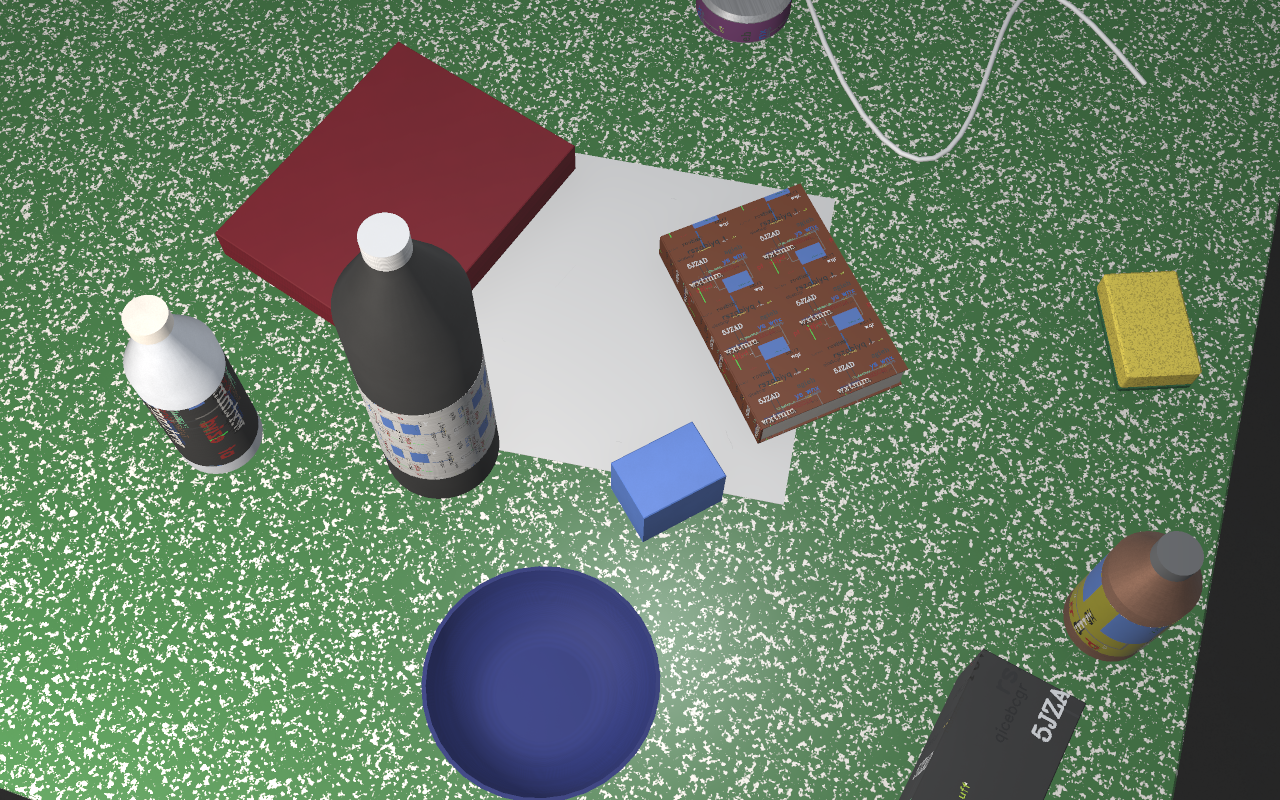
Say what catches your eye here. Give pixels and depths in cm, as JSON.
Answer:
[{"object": "bottle", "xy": [189, 386], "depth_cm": 96.9}, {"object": "box", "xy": [405, 168], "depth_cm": 117.0}]

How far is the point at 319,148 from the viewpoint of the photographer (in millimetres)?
1177

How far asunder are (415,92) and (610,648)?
0.50 m

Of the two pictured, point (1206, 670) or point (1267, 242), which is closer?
point (1267, 242)

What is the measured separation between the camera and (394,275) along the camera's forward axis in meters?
0.84

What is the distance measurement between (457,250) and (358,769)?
0.40 meters

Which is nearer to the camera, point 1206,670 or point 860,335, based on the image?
point 860,335

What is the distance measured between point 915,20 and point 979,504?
0.46m

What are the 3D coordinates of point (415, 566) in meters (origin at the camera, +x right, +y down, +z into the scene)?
(-0.167, 0.124, 1.065)

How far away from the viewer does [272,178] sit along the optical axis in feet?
3.82

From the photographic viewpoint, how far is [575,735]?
39.80 inches

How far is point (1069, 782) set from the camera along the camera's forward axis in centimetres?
100.7

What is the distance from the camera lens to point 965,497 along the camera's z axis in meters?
1.09

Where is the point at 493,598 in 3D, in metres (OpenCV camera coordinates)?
(-0.105, 0.142, 1.025)

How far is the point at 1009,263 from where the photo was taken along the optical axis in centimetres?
118.2

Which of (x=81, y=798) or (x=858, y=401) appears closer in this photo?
(x=81, y=798)

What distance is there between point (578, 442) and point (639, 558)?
0.344ft

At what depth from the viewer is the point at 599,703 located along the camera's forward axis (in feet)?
3.35
